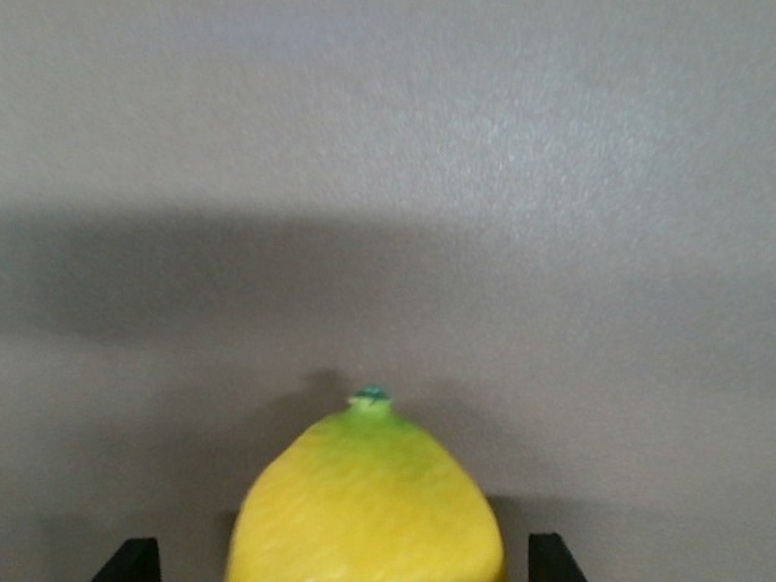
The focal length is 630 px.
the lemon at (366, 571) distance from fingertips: 57 millimetres
